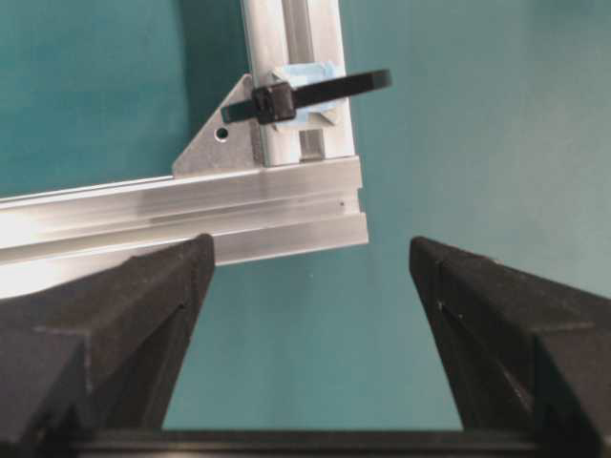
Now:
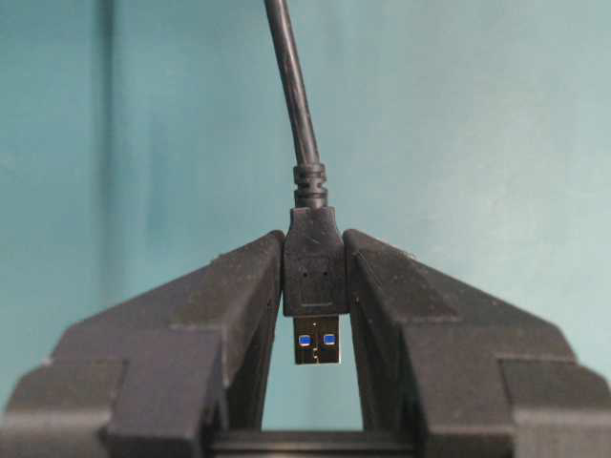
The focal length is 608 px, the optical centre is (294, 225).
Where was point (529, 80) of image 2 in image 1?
hidden
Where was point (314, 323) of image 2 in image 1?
out of view
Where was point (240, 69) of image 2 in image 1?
[284, 332]
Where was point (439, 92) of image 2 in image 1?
hidden
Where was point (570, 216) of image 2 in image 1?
out of view
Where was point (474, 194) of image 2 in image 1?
hidden
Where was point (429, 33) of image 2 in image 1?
hidden
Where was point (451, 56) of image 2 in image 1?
hidden
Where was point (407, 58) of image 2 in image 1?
hidden
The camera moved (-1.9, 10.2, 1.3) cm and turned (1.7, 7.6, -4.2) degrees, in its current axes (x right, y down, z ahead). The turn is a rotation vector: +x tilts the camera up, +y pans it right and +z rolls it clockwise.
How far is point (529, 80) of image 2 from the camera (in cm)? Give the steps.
Same point in image 1: hidden, so can't triangulate
Depth ≈ 24.6 cm
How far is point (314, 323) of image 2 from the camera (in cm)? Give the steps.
Same point in image 1: out of view, so can't triangulate
Depth ≈ 13.6 cm
